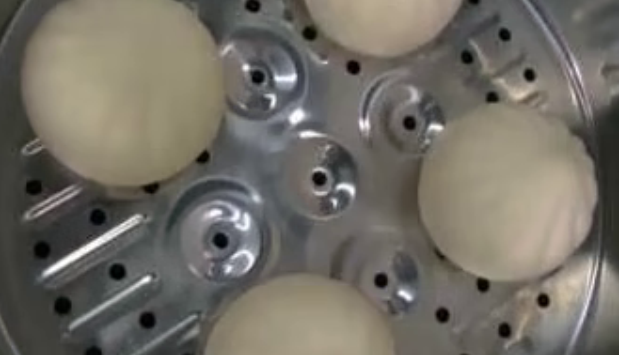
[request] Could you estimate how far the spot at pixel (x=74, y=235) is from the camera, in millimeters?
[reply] 236 mm
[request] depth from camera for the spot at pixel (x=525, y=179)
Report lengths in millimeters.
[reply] 241 mm
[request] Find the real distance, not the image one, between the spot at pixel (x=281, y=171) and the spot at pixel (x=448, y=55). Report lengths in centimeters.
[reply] 9.4 cm
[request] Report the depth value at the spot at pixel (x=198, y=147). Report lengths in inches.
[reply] 9.1 in
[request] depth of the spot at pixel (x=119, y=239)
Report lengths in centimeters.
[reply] 23.9 cm
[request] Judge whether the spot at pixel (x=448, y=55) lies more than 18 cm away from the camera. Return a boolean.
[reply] true
